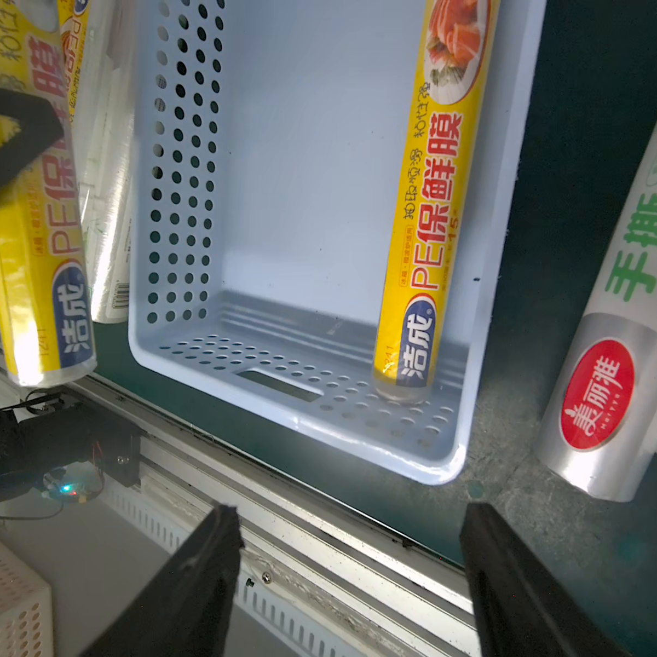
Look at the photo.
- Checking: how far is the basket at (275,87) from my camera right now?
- 294 millimetres
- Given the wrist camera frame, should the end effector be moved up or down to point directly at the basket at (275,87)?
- up
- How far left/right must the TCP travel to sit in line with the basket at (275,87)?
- left 53 millimetres
